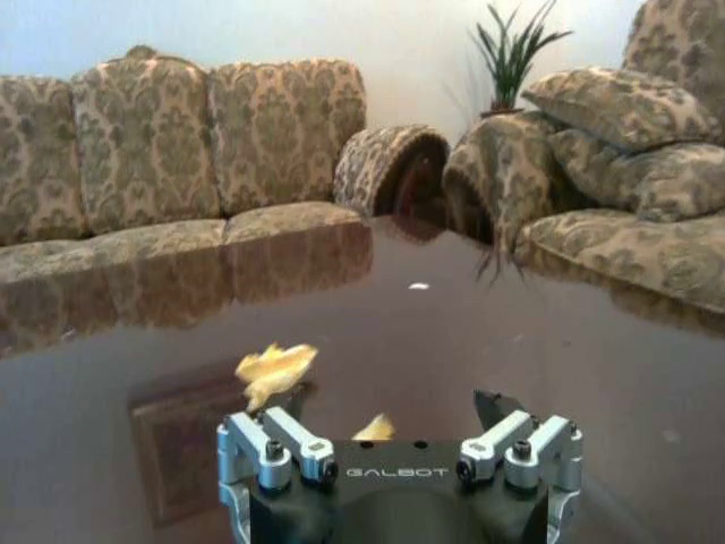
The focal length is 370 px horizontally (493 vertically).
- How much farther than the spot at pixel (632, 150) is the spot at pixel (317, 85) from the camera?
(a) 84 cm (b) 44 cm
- a
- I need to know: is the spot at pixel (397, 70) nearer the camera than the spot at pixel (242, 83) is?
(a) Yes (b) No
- b
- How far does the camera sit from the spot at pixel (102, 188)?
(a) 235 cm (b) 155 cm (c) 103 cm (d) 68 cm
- b
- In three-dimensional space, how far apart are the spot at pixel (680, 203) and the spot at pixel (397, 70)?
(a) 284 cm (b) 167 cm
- b
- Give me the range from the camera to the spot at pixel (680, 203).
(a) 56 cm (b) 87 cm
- b
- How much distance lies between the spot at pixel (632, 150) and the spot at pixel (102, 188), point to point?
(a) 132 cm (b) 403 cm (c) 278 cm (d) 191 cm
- d
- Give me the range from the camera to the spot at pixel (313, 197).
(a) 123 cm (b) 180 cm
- b
